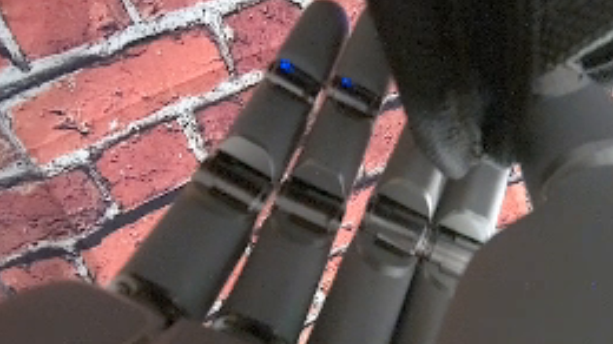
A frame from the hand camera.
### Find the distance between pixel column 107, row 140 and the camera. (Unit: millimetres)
527 mm.

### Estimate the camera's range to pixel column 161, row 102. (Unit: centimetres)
53.3 cm.

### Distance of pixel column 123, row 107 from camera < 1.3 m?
Yep.

